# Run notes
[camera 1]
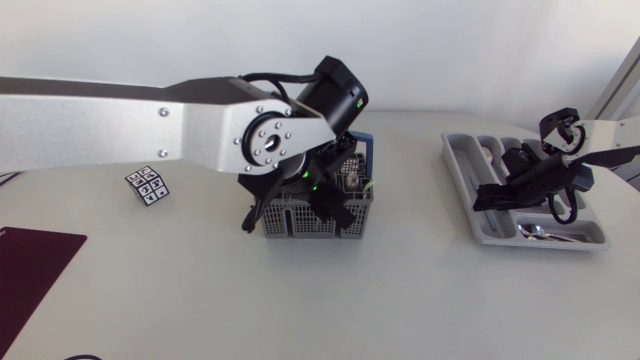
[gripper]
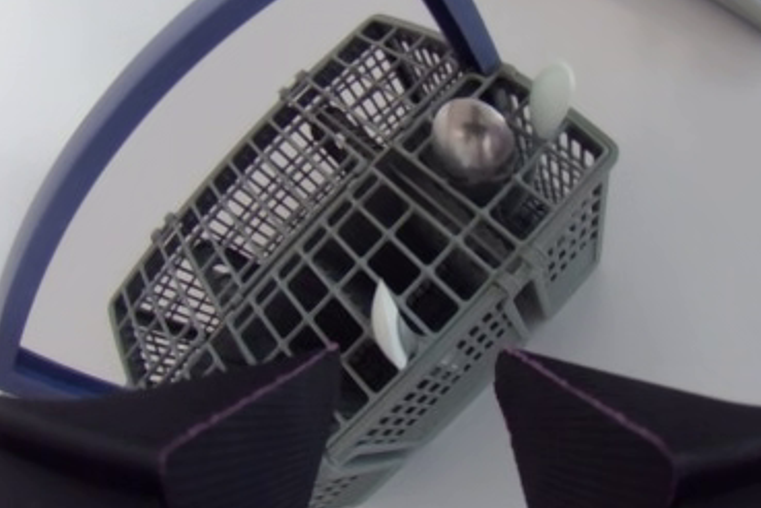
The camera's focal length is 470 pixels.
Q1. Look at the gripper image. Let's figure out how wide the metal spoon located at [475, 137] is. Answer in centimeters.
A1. around 3.0 centimeters

